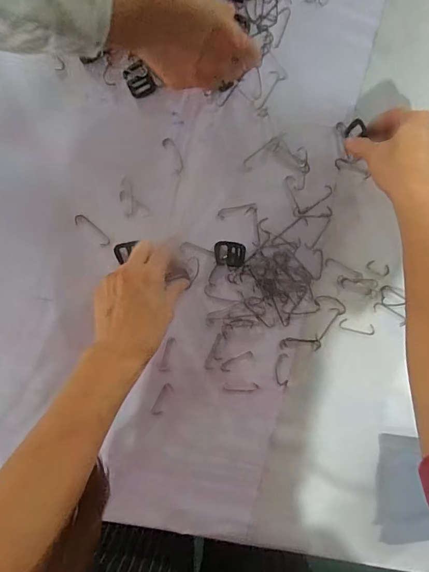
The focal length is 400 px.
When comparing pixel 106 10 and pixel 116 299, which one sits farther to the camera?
pixel 116 299

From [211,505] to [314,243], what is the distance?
12.78 inches

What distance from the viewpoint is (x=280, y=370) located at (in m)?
0.459

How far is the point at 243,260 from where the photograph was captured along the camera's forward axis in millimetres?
434

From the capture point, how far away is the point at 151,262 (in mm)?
371

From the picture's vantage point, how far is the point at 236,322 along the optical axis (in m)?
0.445

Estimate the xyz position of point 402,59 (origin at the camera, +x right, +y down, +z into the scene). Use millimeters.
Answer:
(192, -231, 411)

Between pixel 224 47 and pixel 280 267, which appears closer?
pixel 224 47

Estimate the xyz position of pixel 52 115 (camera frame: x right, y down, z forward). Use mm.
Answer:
(-162, -170, 403)

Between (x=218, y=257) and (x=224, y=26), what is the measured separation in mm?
209

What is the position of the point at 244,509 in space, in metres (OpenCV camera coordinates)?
(0.036, 0.264, 0.477)

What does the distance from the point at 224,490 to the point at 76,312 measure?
266 millimetres

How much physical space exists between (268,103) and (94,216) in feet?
0.702

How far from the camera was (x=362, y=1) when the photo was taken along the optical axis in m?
0.400

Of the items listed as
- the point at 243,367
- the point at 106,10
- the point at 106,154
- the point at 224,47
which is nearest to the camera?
the point at 106,10

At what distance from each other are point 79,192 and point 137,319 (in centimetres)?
16.4

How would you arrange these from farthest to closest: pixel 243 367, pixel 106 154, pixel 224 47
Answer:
pixel 243 367 > pixel 106 154 > pixel 224 47

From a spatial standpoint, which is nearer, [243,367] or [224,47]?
[224,47]

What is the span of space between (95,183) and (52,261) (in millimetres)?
94

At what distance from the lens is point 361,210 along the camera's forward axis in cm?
43.3

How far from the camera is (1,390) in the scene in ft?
1.467

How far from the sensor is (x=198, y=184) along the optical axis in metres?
0.419

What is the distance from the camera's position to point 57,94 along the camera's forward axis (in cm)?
40.0
